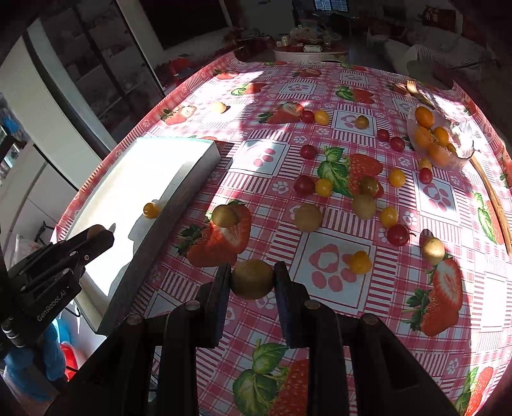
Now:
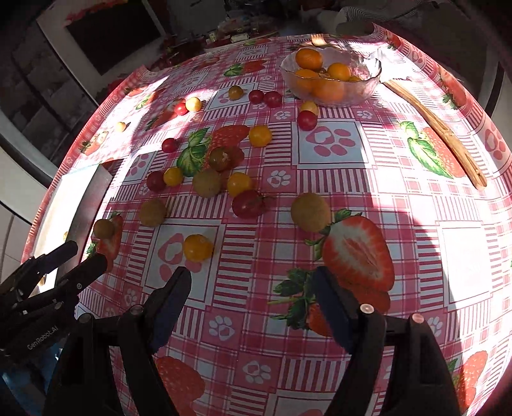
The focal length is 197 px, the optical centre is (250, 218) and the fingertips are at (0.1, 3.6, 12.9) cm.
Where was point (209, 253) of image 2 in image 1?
[367, 268]
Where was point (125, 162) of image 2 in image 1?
[238, 148]
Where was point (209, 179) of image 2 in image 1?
[371, 205]
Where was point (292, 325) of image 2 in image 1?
[412, 328]
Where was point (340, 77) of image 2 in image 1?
[443, 141]
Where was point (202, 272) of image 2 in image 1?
[356, 283]
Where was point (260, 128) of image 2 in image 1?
[397, 171]
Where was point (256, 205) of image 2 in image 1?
[406, 238]
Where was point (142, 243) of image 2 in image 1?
[286, 244]
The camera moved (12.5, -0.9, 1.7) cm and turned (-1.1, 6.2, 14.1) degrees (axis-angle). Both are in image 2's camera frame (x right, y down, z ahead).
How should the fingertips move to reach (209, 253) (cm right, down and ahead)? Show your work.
Match in image 1: (367, 268)
Lens distortion: too large to triangulate
Depth by eye: about 14.0 cm
Right of the camera = (x - centre x) * depth / focal length = (209 - 250) * 14.0 / 197 = -2.9 cm
Down from the camera = (y - centre y) * depth / focal length = (253 - 218) * 14.0 / 197 = 2.5 cm
Offset = (right, down, depth) - fingertips = (-2.9, 2.5, 14.0) - (0.1, 3.6, 12.9) = (-3.0, -1.1, 1.1) cm
Would closing now pinch that exact spot? maybe
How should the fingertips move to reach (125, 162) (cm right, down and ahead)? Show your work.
Match in image 1: (238, 148)
Lens distortion: too large to triangulate
Depth by eye: about 25.8 cm
Right of the camera: about -20.0 cm
Down from the camera: about -8.9 cm
Offset = (right, down, depth) - fingertips = (-20.0, -8.9, 25.8) - (0.1, 3.6, 12.9) = (-20.1, -12.5, 12.9) cm
Would closing now pinch that exact spot? no
